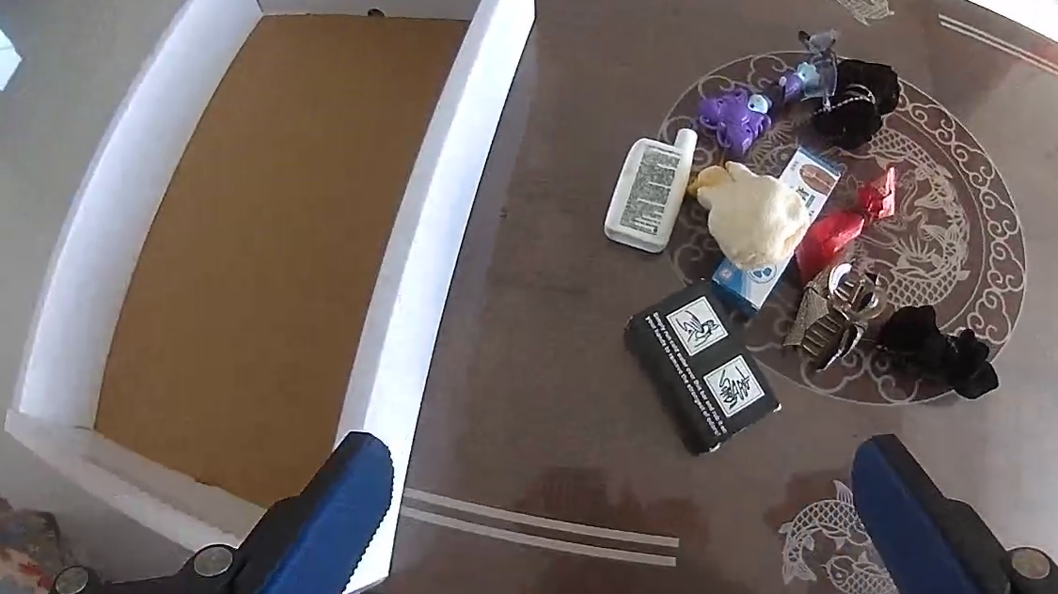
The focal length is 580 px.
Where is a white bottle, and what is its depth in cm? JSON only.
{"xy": [655, 174], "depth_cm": 43.6}
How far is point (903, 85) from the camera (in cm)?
51.5
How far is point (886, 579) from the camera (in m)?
0.354
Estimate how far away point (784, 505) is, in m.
0.372
